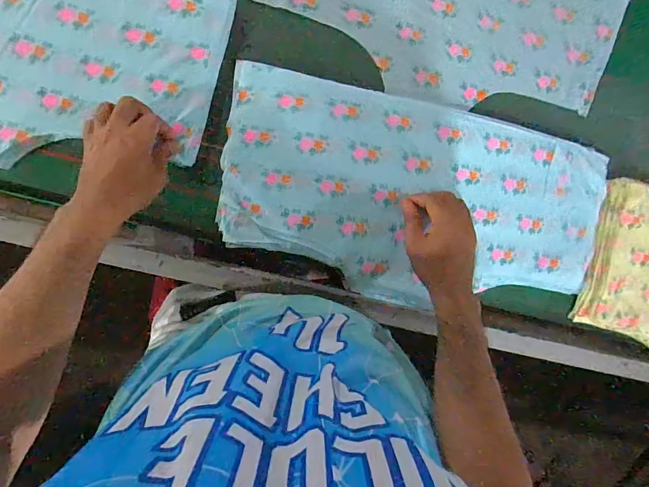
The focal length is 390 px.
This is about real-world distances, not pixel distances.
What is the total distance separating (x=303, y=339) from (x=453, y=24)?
490 mm

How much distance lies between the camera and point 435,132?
1.753ft

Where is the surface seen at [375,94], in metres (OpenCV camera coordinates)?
(0.069, -0.201, 0.521)

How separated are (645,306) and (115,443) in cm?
71.8

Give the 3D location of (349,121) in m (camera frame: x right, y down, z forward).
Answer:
(0.033, -0.163, 0.518)

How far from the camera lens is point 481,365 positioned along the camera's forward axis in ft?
1.507

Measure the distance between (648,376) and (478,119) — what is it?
20.38 inches

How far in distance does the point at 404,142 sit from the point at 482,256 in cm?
20.2

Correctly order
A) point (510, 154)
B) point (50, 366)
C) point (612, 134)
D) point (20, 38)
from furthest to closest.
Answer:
point (612, 134) > point (510, 154) > point (20, 38) > point (50, 366)

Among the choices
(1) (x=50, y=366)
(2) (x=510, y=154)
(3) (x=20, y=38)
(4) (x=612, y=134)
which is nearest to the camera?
(1) (x=50, y=366)

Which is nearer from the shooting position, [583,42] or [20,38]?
[20,38]

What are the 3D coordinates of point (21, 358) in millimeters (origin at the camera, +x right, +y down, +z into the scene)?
(-257, 98, 334)

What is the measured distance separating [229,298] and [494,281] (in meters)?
0.383

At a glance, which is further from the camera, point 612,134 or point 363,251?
point 612,134

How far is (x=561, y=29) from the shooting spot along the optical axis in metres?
0.574

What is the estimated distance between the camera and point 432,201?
482 mm

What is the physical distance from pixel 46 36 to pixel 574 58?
718 mm

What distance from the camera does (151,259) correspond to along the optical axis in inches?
20.47

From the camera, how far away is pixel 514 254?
563mm

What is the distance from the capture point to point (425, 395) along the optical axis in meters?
0.477

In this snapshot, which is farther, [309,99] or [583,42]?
[583,42]

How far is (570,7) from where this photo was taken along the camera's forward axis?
1.863 feet

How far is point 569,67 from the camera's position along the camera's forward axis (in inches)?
22.83
